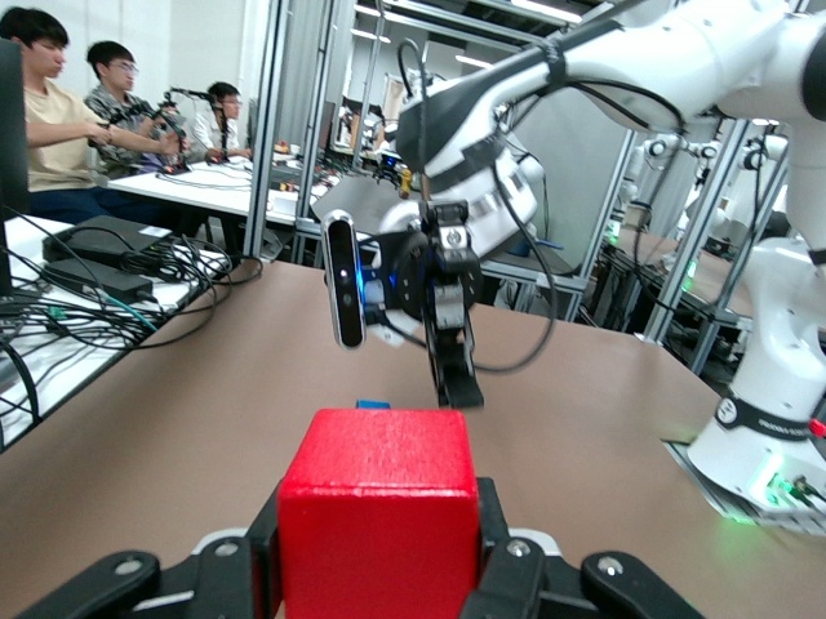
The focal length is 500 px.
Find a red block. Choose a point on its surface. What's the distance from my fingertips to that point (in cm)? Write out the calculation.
Where the fingertips would meet: at (385, 504), depth ≈ 16.4 cm
Red block: at (377, 490), depth ≈ 11.5 cm
Forward = object depth - fingertip depth = 11.5 - 16.4 = -4.9 cm
Right of the fingertips ≈ 0.1 cm
Down from the fingertips ≈ -2.2 cm
Total distance = √(forward² + right² + down²) = √((-4.9)² + 0.1² + (-2.2)²) = 5.4 cm
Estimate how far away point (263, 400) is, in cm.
78.3
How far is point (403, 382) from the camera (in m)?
0.938
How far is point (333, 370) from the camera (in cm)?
92.5
